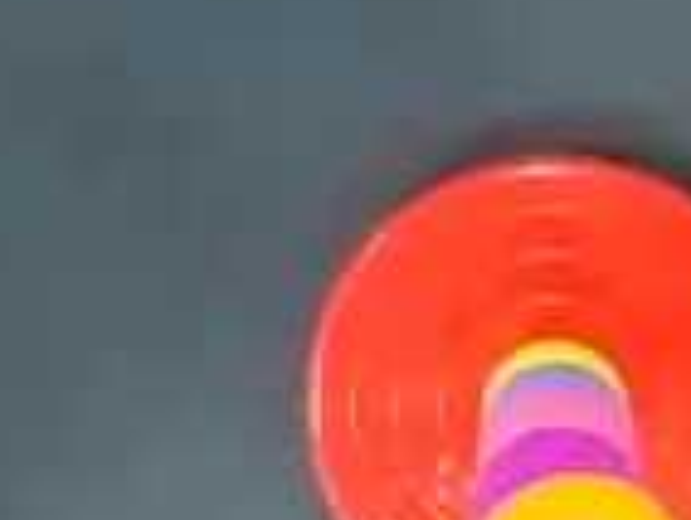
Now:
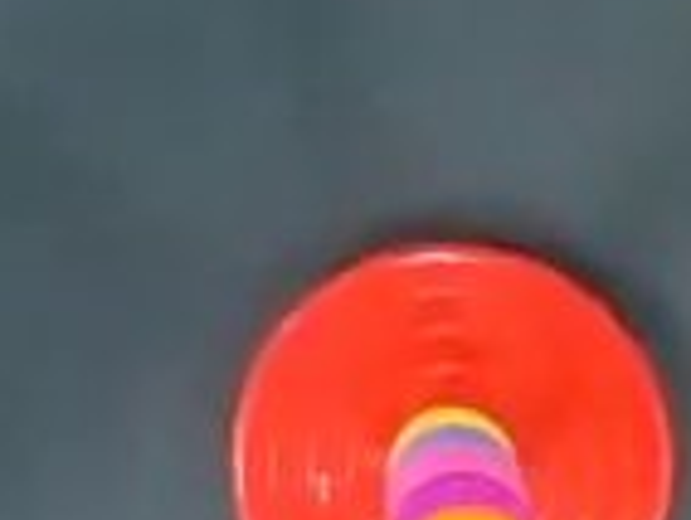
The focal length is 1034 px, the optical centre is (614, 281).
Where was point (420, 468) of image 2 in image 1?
[517, 408]
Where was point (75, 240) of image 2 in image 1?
[134, 160]
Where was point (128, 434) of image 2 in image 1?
[194, 372]
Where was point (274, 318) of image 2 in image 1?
[355, 241]
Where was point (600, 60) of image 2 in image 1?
out of view
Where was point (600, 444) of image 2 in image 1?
out of view
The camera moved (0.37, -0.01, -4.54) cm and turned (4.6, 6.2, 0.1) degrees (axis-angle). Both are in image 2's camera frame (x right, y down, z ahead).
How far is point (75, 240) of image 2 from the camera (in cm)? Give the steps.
In image 1: (134, 160)
Lens distortion: too large to triangulate
Depth by eye ≈ 37.8 cm
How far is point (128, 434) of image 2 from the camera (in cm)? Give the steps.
In image 1: (194, 372)
Lens distortion: too large to triangulate
Depth by eye ≈ 37.7 cm
